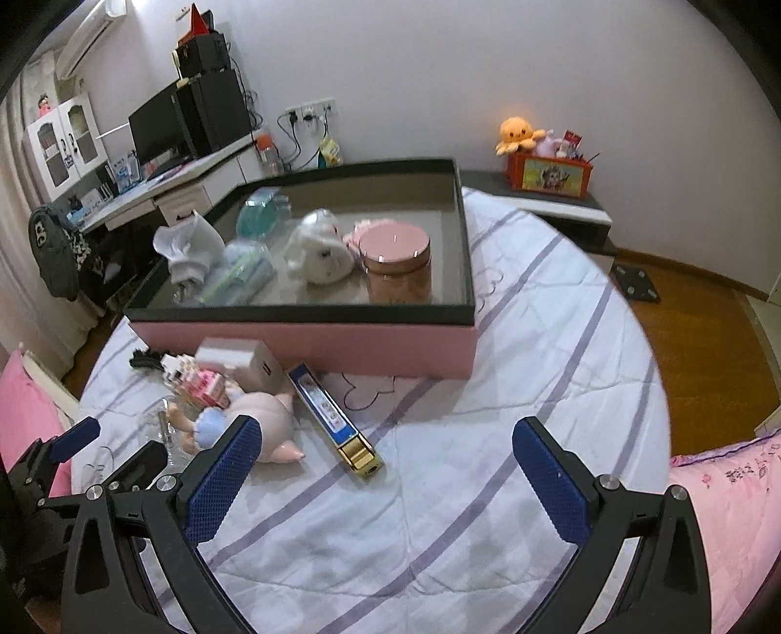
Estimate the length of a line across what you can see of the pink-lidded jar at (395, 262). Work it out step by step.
Actual span ≈ 4.1 cm
Opposite edges: (363, 263), (430, 261)
Span in pixels = √((430 - 363)² + (263 - 261)²) = 67 px
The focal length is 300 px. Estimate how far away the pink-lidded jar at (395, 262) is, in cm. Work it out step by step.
Distance = focal length · actual span / span in pixels = 300 · 4.1 / 67 = 18.4 cm
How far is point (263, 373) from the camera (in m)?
0.177
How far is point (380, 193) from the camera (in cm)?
32.2
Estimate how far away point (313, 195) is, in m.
0.333
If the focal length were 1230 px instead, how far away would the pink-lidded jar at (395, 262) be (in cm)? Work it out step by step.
Distance = focal length · actual span / span in pixels = 1230 · 4.1 / 67 = 75.3 cm
